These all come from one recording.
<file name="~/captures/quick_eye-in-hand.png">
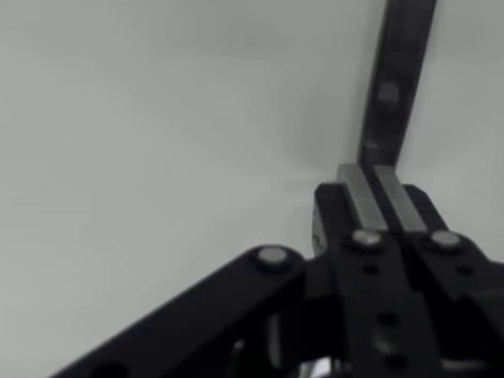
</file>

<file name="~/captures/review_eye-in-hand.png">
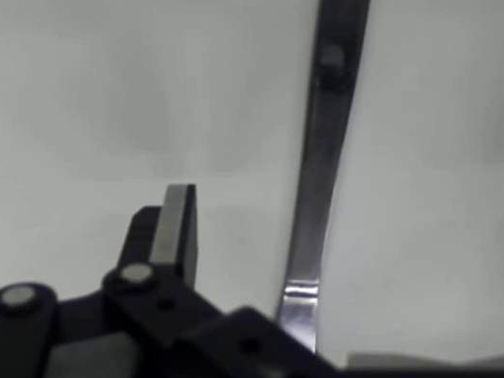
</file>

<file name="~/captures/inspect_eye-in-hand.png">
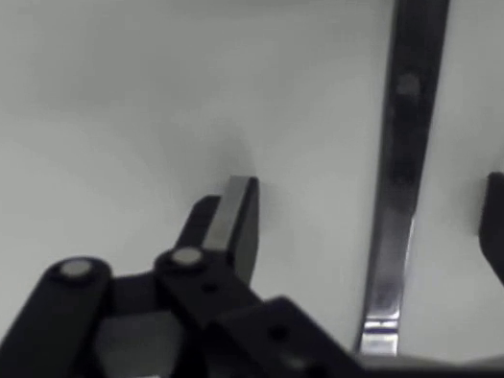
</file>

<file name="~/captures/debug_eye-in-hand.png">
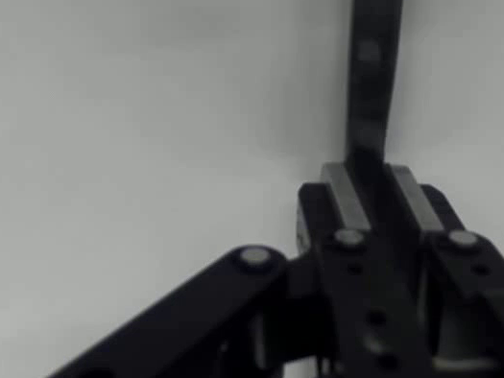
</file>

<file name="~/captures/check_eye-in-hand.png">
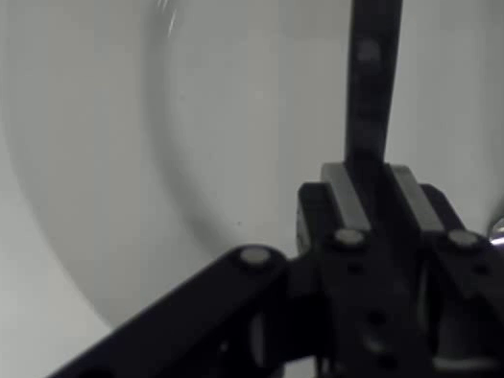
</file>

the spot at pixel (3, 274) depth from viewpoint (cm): 24.1
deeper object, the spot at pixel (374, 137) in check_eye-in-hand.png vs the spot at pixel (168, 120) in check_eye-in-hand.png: spot at pixel (168, 120) in check_eye-in-hand.png
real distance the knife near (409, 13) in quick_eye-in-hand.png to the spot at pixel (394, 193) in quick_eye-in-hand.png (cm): 4.4
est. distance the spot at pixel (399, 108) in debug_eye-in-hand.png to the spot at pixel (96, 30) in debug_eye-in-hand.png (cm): 7.8
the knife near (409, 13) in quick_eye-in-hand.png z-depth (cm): 15.6
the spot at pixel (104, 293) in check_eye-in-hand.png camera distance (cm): 22.5
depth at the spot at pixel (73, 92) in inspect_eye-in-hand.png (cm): 14.5
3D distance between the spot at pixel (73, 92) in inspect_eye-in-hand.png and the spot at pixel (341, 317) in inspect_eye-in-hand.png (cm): 8.7
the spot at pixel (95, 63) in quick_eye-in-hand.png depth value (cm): 16.1
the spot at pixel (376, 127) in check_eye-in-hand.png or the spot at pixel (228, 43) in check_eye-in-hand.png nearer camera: spot at pixel (376, 127) in check_eye-in-hand.png
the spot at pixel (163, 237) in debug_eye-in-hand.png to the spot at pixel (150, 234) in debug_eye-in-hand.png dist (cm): 0.4
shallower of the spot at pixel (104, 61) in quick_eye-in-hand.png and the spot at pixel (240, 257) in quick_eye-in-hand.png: spot at pixel (240, 257) in quick_eye-in-hand.png
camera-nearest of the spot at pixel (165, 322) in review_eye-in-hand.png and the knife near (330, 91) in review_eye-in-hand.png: spot at pixel (165, 322) in review_eye-in-hand.png
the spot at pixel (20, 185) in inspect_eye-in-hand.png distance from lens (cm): 15.3
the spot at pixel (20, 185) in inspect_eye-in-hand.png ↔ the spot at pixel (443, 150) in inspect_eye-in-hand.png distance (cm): 9.9
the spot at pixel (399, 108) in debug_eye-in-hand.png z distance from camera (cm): 16.7
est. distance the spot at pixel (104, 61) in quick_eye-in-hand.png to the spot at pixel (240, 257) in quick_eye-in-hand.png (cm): 7.0
